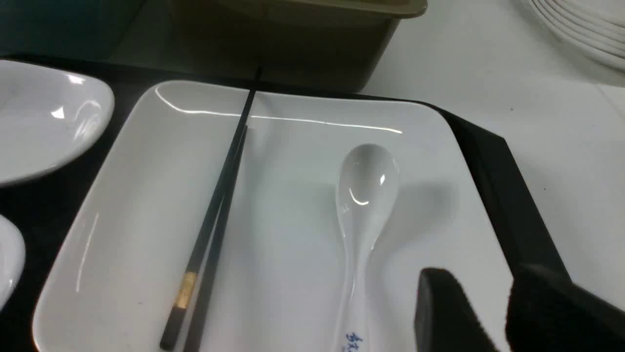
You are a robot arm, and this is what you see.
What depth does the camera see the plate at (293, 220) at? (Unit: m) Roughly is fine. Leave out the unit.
0.28
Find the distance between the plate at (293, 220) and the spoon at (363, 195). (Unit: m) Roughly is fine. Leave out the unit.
0.05
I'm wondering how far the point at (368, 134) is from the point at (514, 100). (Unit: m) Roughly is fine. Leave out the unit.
0.19
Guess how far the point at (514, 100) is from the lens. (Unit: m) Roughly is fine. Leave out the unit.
0.45
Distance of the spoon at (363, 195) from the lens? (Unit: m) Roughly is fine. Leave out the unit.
0.30
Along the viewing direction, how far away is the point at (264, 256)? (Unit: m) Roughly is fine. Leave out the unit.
0.25
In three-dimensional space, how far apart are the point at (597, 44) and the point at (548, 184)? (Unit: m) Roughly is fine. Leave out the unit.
0.26
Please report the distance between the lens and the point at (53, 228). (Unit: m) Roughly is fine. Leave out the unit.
0.25
